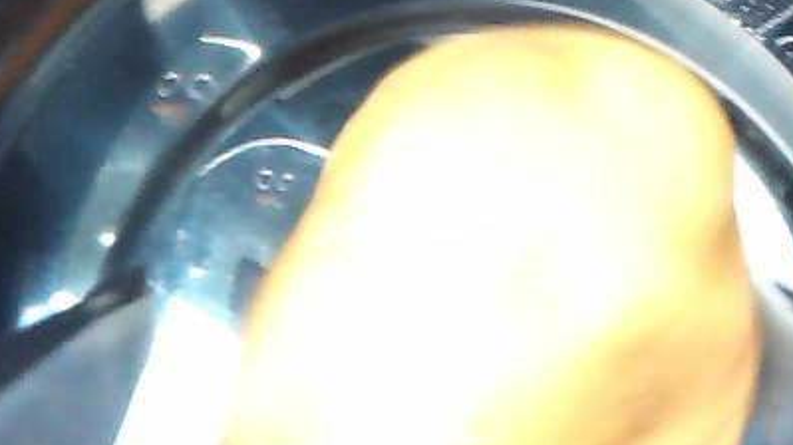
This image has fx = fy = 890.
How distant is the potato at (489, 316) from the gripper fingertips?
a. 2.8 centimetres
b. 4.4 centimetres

b. 4.4 centimetres

